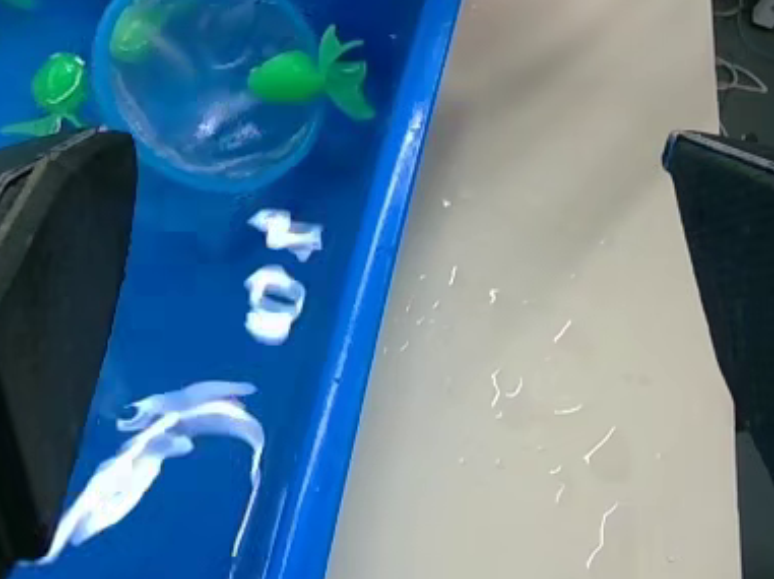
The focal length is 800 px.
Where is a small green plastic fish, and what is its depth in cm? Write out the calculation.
Pixel: (59, 86)
Endpoints: (31, 89), (76, 116)
Size in pixels = √((76 − 31)² + (116 − 89)²) = 52 px
Physical size ≈ 1.7 cm
Distance = focal length × physical size ÷ size in pixels = 800 × 1.7 ÷ 52 = 26.2 cm
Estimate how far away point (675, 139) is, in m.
0.100
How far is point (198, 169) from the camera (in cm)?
23.0
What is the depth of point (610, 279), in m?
0.290
